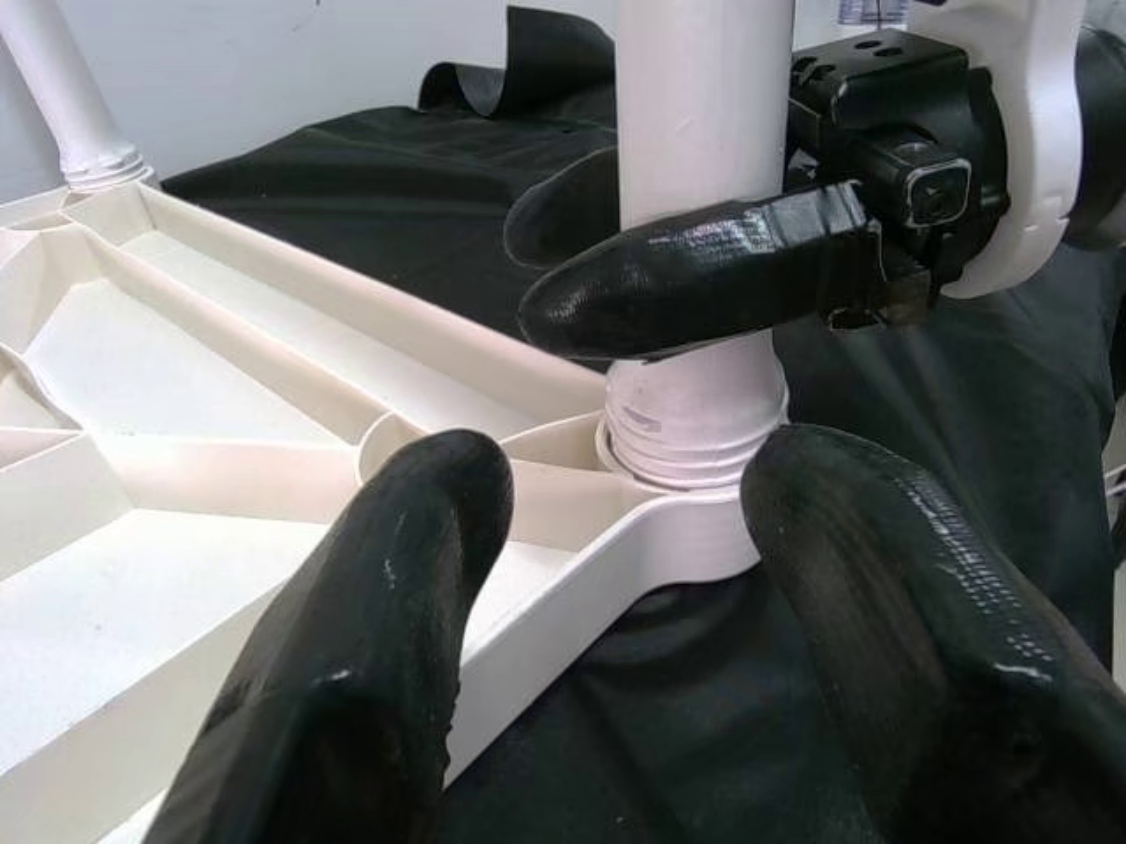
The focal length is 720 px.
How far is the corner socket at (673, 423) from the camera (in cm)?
18.7
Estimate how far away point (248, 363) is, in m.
0.281
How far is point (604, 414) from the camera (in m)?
0.193
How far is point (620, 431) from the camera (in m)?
0.184
